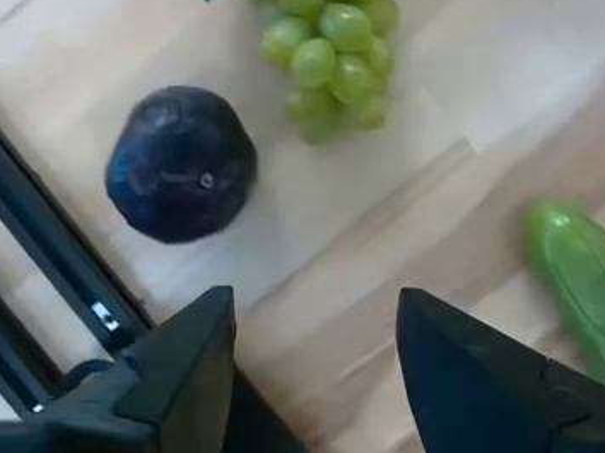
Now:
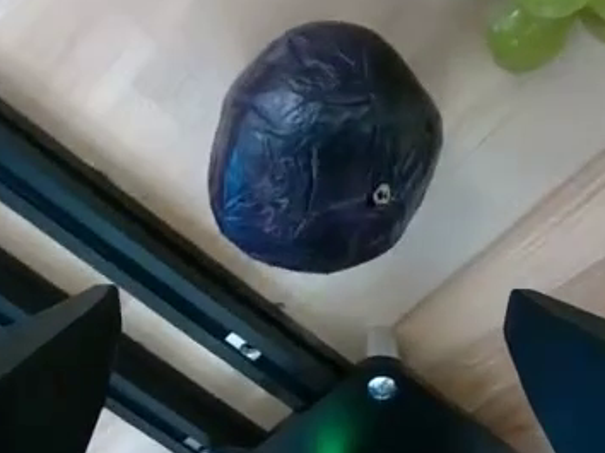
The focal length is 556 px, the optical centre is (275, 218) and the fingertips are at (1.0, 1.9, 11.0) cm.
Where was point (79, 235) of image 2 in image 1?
[12, 207]
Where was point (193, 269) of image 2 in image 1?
[86, 253]
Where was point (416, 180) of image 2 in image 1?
[233, 185]
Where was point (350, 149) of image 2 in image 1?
[191, 147]
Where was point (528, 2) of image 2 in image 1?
[297, 78]
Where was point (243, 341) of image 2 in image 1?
[107, 311]
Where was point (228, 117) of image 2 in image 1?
[127, 124]
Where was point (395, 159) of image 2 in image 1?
[218, 164]
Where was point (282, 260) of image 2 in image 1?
[142, 212]
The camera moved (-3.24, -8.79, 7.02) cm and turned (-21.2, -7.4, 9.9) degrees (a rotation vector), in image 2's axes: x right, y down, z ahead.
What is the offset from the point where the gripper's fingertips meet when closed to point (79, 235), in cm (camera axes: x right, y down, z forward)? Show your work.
Same point in image 1: (12, 207)
Lens distortion: small
Without the rotation = (12, 207) rotated by (21.2, 7.4, -9.9) degrees = (66, 39)
Shift in y = 39 − 235 = -196 px
Pixels from centre = 39 − 218 = -179 px
Depth = (focal length × move down − pixels from centre × move ahead) / shift = (556 × (-8.79) − (-179) × 7.02) / (-196) = (-4887.24 − (-1256.58)) / (-196) = -3630.66 / (-196) = 18.5 cm
Right of the camera = (x − centre x) × depth / focal length = (79 − 275) × 18.5 / 556 = -6.5 cm
Down from the camera = (y − centre y) × depth / focal length = (235 − 218) × 18.5 / 556 = 0.6 cm
Offset = (right, down, depth) − fingertips = (-6.5, 0.6, 18.5) − (1.0, 1.9, 11.0) = (-7.5, -1.3, 7.5) cm
Between the fingers? no
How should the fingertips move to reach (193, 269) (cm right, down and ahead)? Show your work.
Same point in image 1: (86, 253)
Lens distortion: small
Without the rotation = (86, 253) rotated by (21.2, 7.4, -9.9) degrees = (149, 72)
Shift in y = 72 − 269 = -197 px
Pixels from centre = 72 − 218 = -146 px
Depth = (focal length × move down − pixels from centre × move ahead) / shift = (556 × (-8.79) − (-146) × 7.02) / (-197) = (-4887.24 − (-1024.92)) / (-197) = -3862.32 / (-197) = 19.6 cm
Right of the camera = (x − centre x) × depth / focal length = (193 − 275) × 19.6 / 556 = -2.9 cm
Down from the camera = (y − centre y) × depth / focal length = (269 − 218) × 19.6 / 556 = 1.8 cm
Offset = (right, down, depth) − fingertips = (-2.9, 1.8, 19.6) − (1.0, 1.9, 11.0) = (-3.9, -0.1, 8.6) cm
Between the fingers? no
